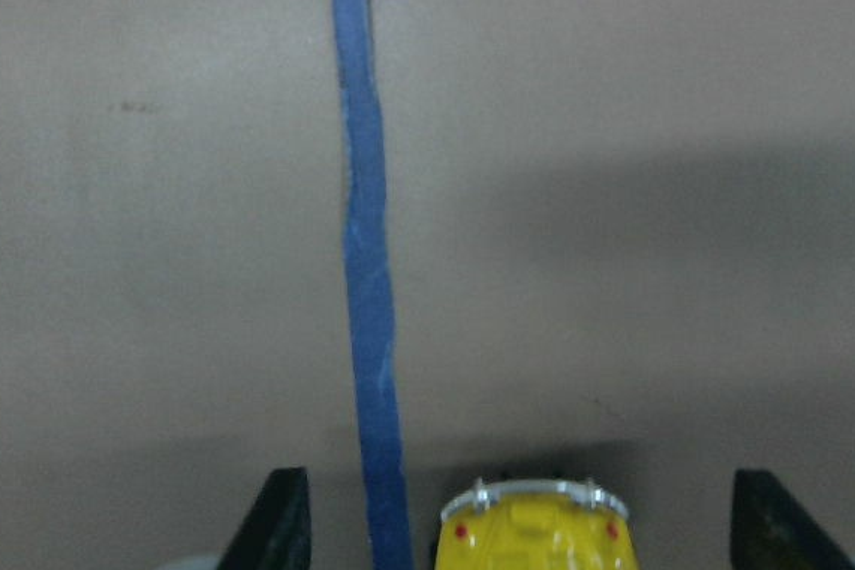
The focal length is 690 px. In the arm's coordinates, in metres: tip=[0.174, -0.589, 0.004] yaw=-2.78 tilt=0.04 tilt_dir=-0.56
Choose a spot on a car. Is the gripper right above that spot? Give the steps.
Car: at (514, 534)
Going straight down, the gripper lands at: (514, 486)
Error right in the picture ≈ 0.000 m
Error up in the picture ≈ -0.006 m
Picture right, in the arm's axes = (cos(yaw), sin(yaw)) = (cos(-2.78), sin(-2.78)) = (-0.935, -0.354)
Picture up, in the arm's axes = (-sin(yaw), cos(yaw)) = (0.354, -0.935)
Move = error right × picture right + error up × picture up = 0.000 × (-0.935, -0.354) + (-0.006) × (0.354, -0.935) = (-0.002, 0.006) m
New position = tip + move = (0.174, -0.589) + (-0.002, 0.006) = (0.172, -0.583) m
Length of the move = √((-0.002)² + 0.006²) = 0.006 m
Lined up (within 0.02 m)? 0.006 < 0.02, so yes
